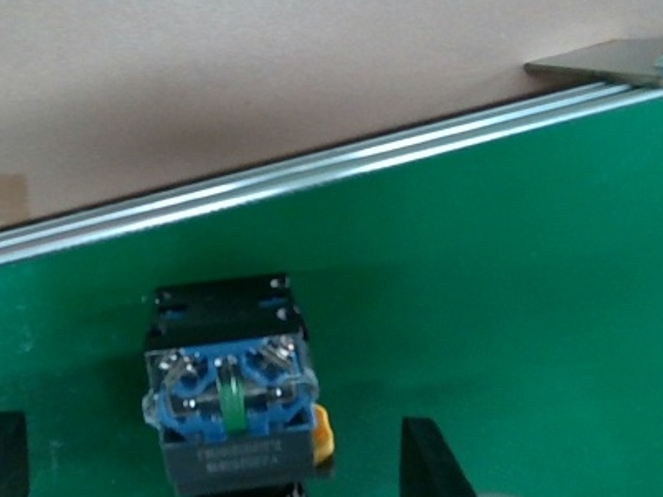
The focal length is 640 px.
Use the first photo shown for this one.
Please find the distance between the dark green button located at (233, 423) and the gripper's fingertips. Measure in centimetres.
3.6 cm

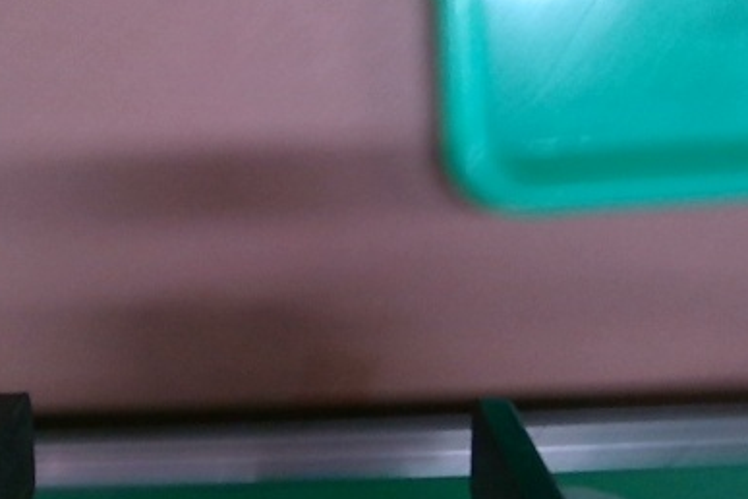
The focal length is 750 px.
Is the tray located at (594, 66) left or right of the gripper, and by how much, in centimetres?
12.4 cm right

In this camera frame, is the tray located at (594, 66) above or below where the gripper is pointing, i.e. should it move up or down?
up

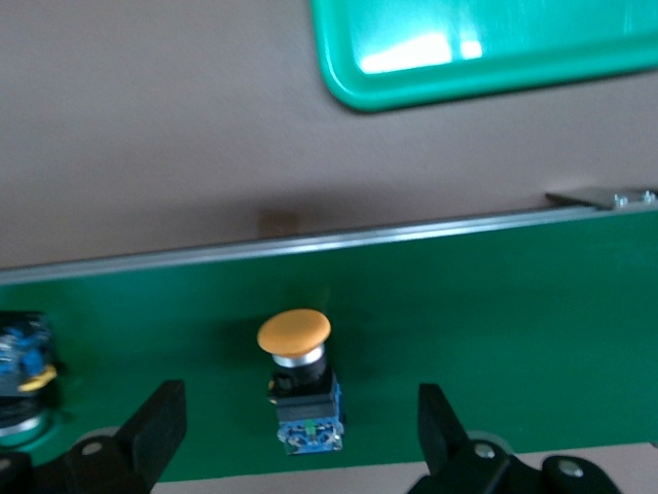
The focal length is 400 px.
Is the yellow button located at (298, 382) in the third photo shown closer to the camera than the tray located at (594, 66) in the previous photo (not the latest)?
yes

